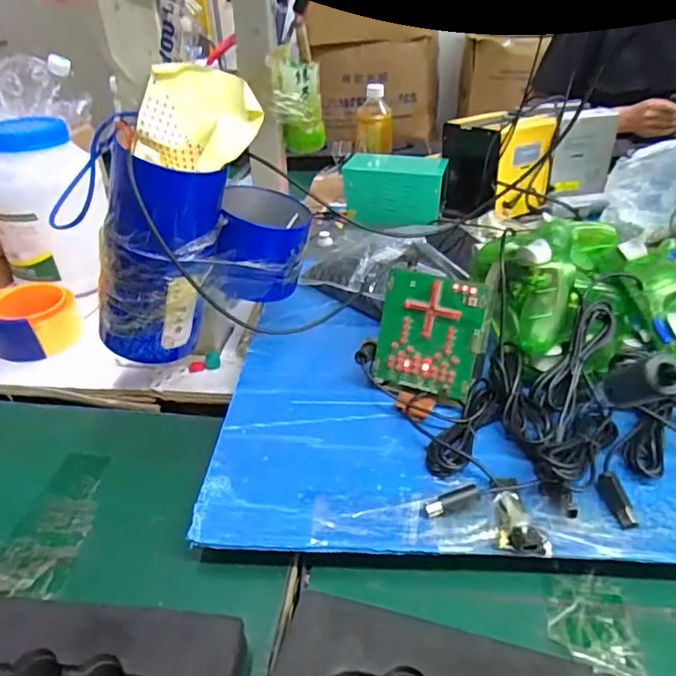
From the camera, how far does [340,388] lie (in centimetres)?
52.7

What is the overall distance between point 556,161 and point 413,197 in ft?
0.896

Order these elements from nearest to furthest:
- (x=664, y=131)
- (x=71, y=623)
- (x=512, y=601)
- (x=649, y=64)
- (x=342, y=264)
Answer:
(x=71, y=623)
(x=512, y=601)
(x=342, y=264)
(x=664, y=131)
(x=649, y=64)

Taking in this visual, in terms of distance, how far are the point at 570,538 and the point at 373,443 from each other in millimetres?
165

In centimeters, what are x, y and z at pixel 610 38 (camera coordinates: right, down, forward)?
(65.6, -72.1, 129.3)

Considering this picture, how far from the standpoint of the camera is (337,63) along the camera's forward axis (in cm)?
204.4

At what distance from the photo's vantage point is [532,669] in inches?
12.27

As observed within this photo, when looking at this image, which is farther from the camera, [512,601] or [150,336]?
[150,336]

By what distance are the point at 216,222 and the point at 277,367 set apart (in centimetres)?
15.4

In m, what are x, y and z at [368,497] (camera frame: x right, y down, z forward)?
(0.024, 0.123, 0.416)

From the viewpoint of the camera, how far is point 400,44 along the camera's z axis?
2077mm

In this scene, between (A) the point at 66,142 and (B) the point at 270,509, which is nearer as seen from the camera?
(B) the point at 270,509

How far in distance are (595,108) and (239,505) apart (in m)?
0.865

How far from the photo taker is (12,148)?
2.062 feet

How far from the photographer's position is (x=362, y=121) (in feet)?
3.097

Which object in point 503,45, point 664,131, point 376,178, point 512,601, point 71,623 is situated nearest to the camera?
point 71,623

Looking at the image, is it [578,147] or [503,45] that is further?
[503,45]

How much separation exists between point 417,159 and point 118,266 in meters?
0.623

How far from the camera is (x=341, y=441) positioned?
18.25 inches

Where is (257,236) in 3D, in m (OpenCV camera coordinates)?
(-0.076, -0.096, 0.508)

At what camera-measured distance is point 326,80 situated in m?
2.061

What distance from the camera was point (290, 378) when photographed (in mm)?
531

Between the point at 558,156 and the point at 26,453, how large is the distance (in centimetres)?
86.9
